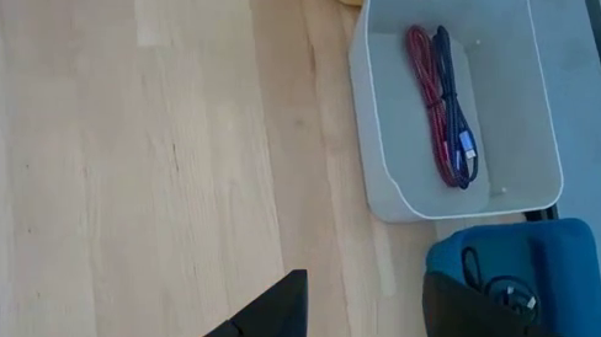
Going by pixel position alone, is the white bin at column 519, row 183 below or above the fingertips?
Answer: Above
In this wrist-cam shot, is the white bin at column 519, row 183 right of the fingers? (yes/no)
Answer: Yes
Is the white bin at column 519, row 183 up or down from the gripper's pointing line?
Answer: Down
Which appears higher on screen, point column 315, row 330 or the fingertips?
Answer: The fingertips
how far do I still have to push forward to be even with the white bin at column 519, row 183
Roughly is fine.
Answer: 24 cm
